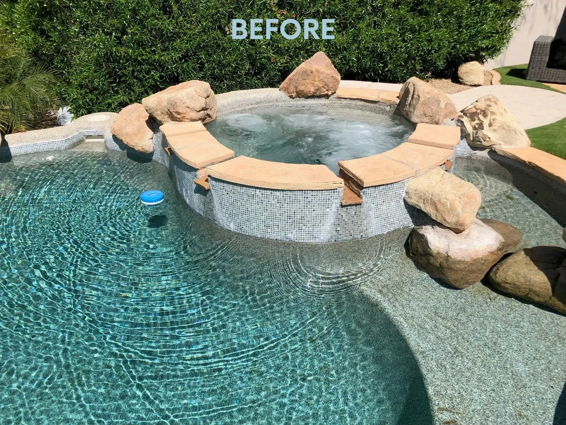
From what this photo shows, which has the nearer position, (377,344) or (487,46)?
(377,344)

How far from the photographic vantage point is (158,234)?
5.07 m

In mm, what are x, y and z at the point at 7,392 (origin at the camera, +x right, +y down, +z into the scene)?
(-2207, 1444, 3115)

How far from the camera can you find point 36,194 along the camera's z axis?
5949 millimetres

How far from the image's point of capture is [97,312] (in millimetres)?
3854

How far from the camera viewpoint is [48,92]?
27.3 feet

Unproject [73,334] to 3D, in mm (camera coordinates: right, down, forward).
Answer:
(-1950, 1134, 3621)

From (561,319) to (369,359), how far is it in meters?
1.97

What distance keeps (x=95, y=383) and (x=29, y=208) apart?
349cm

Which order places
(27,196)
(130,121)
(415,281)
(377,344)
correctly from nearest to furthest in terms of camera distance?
(377,344) → (415,281) → (27,196) → (130,121)

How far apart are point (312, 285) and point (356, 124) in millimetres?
4262

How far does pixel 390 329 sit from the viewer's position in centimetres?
369

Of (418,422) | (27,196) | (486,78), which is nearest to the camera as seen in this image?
(418,422)

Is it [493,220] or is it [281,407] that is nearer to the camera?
[281,407]

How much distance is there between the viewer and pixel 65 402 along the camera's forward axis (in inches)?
120

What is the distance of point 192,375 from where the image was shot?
328cm

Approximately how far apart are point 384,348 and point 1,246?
464 centimetres

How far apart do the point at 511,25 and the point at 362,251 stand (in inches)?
395

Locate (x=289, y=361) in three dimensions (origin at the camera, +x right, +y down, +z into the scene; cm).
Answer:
(6, 130, 340)

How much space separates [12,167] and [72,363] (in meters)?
4.93

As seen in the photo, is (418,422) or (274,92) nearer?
(418,422)

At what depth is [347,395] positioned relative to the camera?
123 inches

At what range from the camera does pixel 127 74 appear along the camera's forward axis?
28.0 ft
